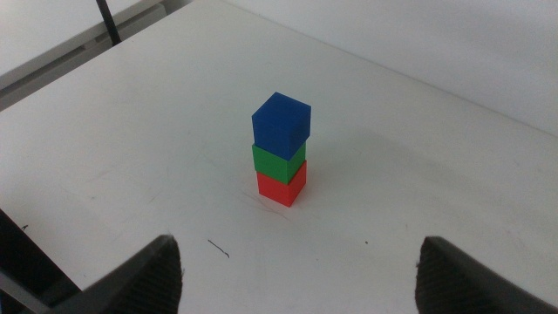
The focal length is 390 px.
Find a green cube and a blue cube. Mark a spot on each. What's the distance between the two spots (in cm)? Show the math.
Green cube: pixel (277, 168), depth: about 49.0 cm
Blue cube: pixel (282, 117), depth: about 45.1 cm
Difference across the image: about 6.0 cm
Depth difference = 49.0 - 45.1 = 3.9 cm
Distance = sqrt(difference across the image^2 + depth difference^2) = sqrt(6.0^2 + 3.9^2) = 7.2 cm
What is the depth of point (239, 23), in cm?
86.6
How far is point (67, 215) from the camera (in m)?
0.547
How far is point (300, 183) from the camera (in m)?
0.549
